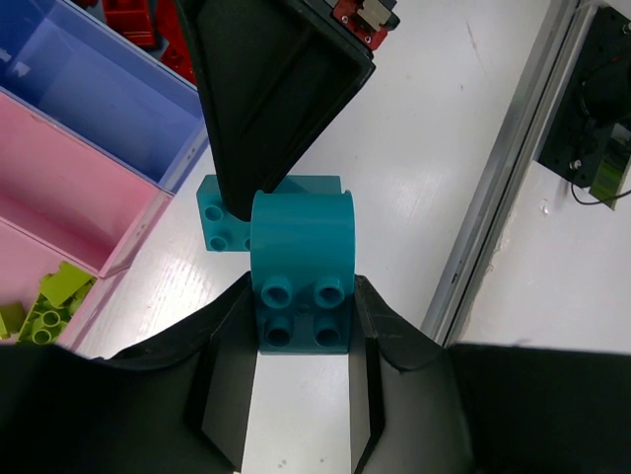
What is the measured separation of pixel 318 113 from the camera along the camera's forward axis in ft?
0.459

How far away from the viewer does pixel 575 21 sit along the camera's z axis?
1.426 ft

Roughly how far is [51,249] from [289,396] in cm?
24.1

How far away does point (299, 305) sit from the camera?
0.406 feet

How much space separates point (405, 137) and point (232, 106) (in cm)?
28.8

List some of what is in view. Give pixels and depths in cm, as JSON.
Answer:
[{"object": "arched cyan brick", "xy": [301, 247], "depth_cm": 11.7}, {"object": "metal rail", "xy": [499, 198], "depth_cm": 42.1}]

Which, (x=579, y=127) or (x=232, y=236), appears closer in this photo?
(x=232, y=236)

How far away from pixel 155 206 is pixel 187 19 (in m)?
0.201

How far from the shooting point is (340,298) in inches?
4.69

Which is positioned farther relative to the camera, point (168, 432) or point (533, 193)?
point (533, 193)

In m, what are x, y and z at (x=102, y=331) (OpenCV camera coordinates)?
(-0.187, 0.079, 0.336)

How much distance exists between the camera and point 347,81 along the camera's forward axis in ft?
0.428

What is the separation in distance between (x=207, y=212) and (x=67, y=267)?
0.176 m

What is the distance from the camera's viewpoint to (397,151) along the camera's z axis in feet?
1.288

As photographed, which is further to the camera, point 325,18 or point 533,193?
point 533,193

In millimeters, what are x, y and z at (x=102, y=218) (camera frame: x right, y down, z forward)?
(-184, -19, 331)

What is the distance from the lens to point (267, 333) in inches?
4.90

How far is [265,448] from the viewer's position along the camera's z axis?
373 mm
